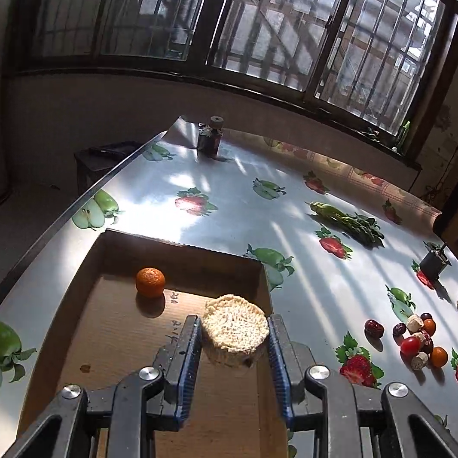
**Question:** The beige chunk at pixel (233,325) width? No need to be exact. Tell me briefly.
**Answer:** The beige chunk at pixel (233,325) is approximately 0.03 meters in width.

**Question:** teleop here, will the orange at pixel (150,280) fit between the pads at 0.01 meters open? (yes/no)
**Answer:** no

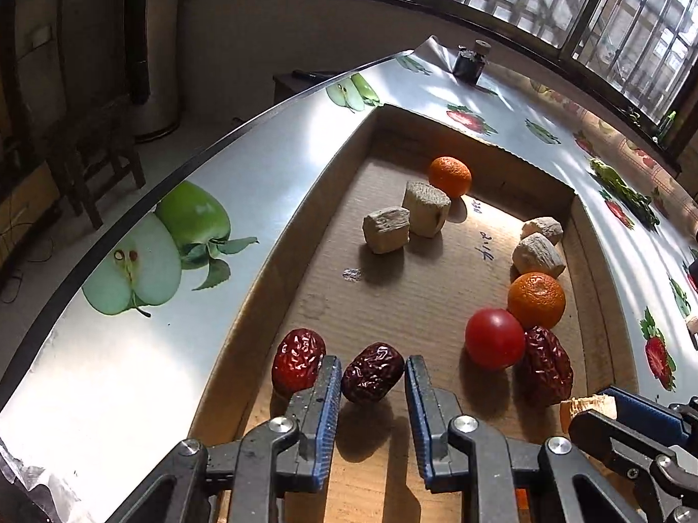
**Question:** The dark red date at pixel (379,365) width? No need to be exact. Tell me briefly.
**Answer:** The dark red date at pixel (379,365) is approximately 0.02 meters in width.

